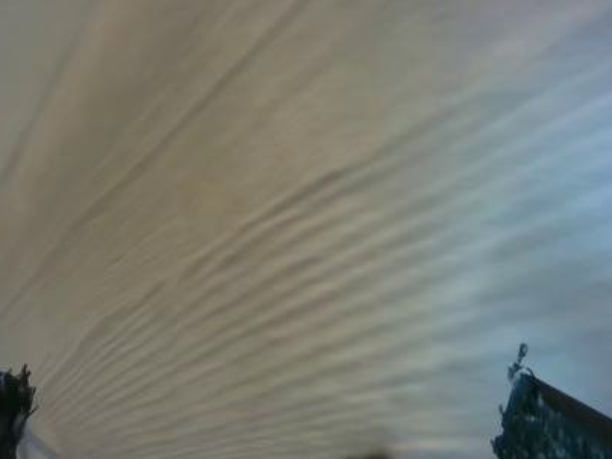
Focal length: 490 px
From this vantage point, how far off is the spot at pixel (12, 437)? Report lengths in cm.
About 8.7 cm.
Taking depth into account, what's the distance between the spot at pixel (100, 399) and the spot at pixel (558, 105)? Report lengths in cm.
About 39.0 cm.
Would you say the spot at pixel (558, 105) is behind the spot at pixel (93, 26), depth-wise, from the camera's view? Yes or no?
No.
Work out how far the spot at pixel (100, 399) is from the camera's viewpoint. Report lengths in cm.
About 39.7 cm.
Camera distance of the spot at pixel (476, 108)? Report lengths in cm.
About 17.1 cm.
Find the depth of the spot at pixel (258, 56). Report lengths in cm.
About 25.1 cm.
